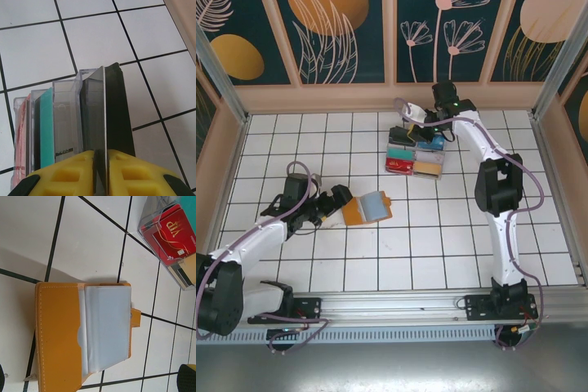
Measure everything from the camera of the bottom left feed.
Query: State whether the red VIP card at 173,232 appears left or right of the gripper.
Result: right
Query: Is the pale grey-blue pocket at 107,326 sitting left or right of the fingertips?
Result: From what I can see, right.
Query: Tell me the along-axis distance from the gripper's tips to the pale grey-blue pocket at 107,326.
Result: Roughly 11 cm.
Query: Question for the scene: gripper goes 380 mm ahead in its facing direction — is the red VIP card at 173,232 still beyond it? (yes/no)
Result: No.
